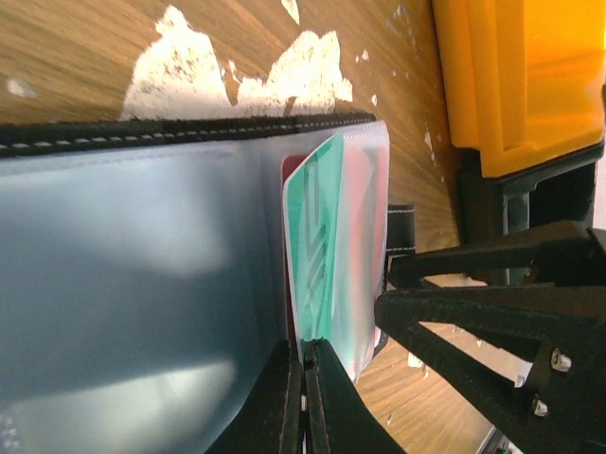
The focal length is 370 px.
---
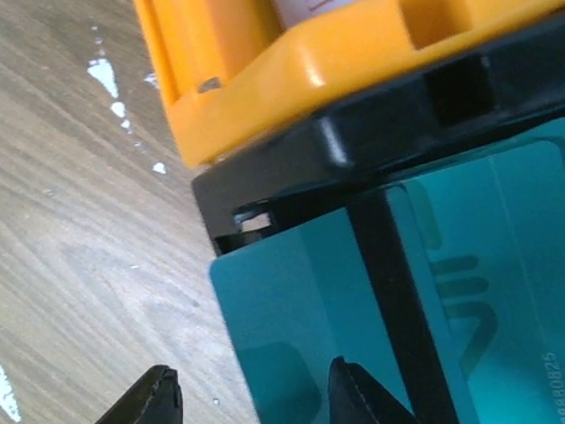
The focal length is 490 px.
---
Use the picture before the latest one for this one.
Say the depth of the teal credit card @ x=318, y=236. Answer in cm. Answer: 9.9 cm.
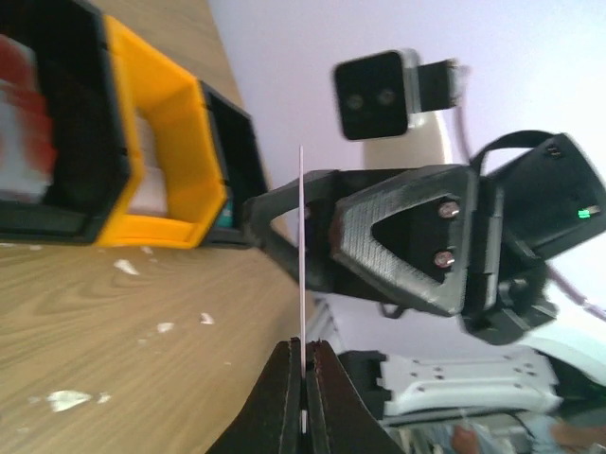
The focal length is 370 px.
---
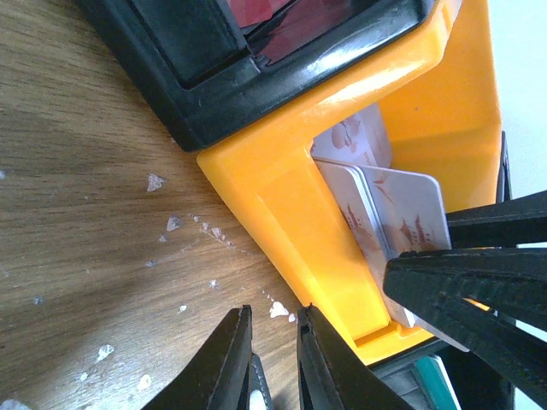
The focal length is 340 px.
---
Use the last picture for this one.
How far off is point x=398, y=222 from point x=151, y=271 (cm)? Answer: 7.9 cm.
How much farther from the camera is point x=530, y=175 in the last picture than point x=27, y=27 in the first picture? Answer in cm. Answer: 47.8 cm.
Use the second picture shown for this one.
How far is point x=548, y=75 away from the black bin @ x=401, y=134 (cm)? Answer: 1.7 cm.
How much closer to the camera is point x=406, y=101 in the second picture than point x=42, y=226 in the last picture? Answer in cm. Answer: 2.5 cm.
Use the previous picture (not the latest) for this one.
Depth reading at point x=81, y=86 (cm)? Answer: 28.5 cm.
